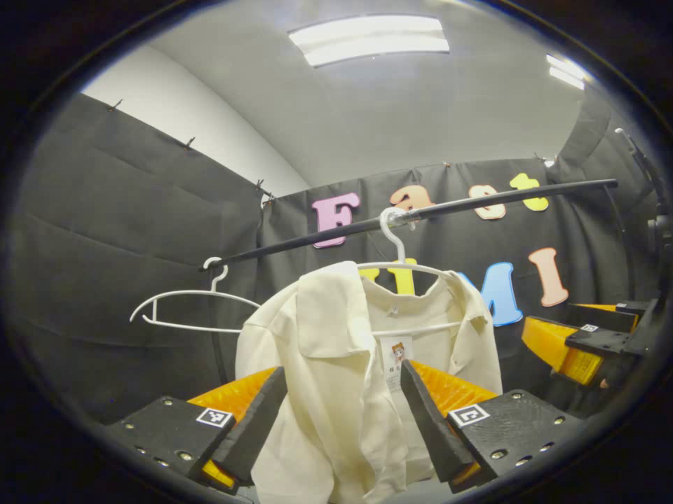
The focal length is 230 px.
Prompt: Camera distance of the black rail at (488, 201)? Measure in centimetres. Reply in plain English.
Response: The estimated depth of the black rail at (488, 201) from the camera is 29.5 centimeters.

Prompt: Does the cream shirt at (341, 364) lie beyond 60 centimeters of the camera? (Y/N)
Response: N

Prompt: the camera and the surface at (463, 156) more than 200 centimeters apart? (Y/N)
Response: Y

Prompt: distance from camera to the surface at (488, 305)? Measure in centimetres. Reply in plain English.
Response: The z-distance from the camera to the surface at (488, 305) is 79.4 centimeters.

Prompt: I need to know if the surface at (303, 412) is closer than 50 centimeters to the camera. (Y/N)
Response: Y

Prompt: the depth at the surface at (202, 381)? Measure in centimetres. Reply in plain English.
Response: The surface at (202, 381) appears at a camera distance of 69.8 centimeters.

